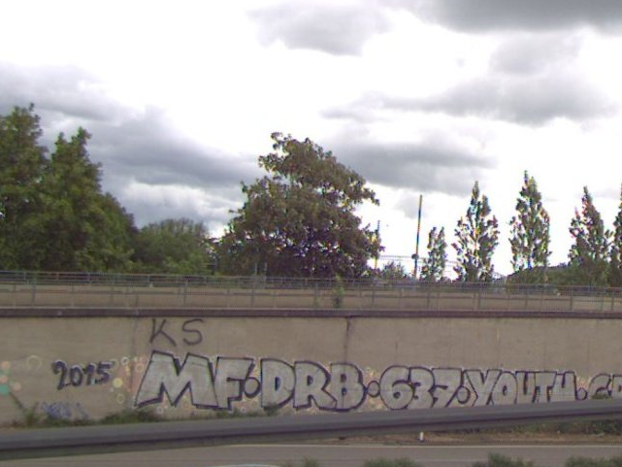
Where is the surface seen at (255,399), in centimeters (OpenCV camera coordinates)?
(-196, 588, 3540)

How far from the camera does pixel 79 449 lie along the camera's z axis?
89.9 ft

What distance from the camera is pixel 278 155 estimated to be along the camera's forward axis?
158 ft

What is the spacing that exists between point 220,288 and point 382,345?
8087 millimetres

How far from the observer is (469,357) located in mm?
39480

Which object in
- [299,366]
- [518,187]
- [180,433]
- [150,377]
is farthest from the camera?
[518,187]

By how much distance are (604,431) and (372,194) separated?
16615mm

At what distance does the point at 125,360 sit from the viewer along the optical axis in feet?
110

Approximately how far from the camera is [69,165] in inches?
1674

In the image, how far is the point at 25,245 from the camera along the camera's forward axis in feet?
135

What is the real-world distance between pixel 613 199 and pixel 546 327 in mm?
28326

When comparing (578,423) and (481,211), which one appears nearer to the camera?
(578,423)

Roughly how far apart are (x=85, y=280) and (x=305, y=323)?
9443 mm

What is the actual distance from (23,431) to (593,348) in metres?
24.7

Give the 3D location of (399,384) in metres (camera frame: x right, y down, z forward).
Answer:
(3.58, 5.85, 37.98)

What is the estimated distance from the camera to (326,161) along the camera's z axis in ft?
158

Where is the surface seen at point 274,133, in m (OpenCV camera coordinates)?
(-1.70, -4.72, 48.55)

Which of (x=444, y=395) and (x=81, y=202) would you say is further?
(x=81, y=202)

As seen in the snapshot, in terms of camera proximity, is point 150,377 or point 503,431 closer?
point 150,377

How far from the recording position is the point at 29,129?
43.7 meters

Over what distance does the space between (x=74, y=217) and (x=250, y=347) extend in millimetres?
11508

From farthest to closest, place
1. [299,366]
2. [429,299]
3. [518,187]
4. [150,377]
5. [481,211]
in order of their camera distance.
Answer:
1. [481,211]
2. [518,187]
3. [429,299]
4. [299,366]
5. [150,377]

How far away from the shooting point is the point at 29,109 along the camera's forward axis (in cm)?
4290
